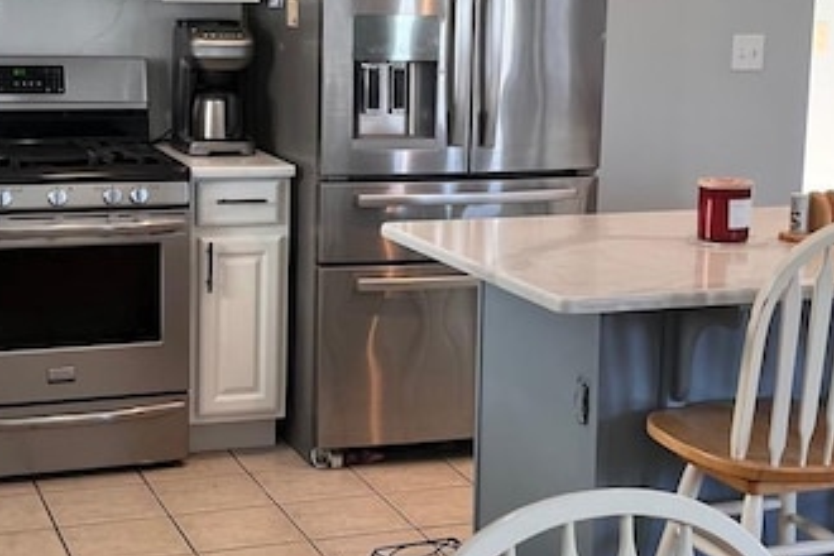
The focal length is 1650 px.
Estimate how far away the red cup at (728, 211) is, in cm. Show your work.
Endpoints: (724, 178), (724, 244)
Actual span ≈ 13.4 cm
Span in the image = 244 − 178 = 66 px
Depth = focal length × actual span ÷ span in the image = 1650 × 13.4 ÷ 66 = 335.0 cm
